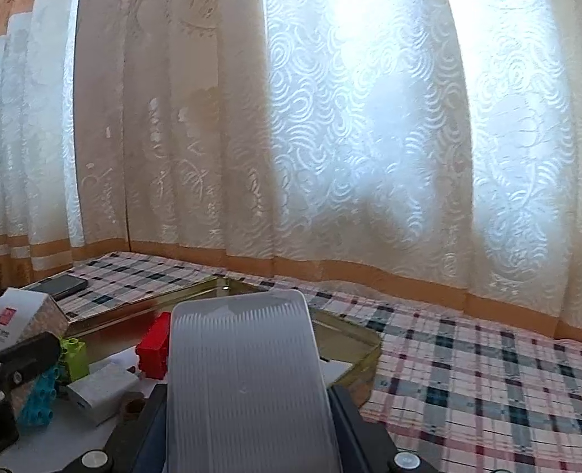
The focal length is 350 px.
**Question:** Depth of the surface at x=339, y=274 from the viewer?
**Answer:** 49.5 cm.

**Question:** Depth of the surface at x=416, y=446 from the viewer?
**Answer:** 20.0 cm.

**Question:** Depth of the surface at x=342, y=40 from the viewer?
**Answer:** 42.4 cm.

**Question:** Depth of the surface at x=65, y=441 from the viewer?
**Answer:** 16.4 cm.

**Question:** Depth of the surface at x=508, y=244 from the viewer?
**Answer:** 37.5 cm.

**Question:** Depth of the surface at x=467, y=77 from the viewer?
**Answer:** 35.4 cm.

